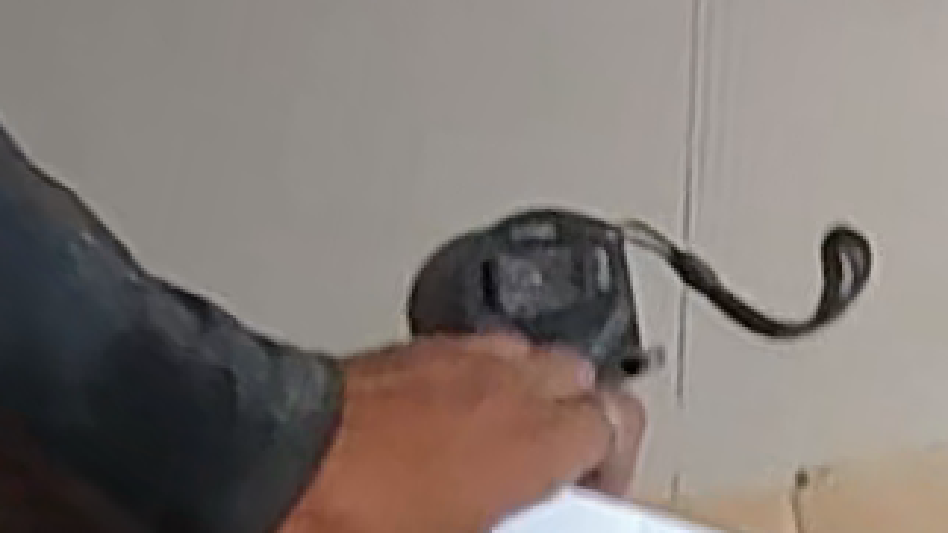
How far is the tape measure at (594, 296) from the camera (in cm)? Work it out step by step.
Endpoints: (412, 278), (855, 305)
True span ≈ 16.3 cm
Apparent span = sqrt((855 - 412)^2 + (305 - 278)^2) = 444 px
Focal length ≈ 1830 px
Depth = focal length * true span / apparent span = 1830 * 16.3 / 444 = 67.2 cm
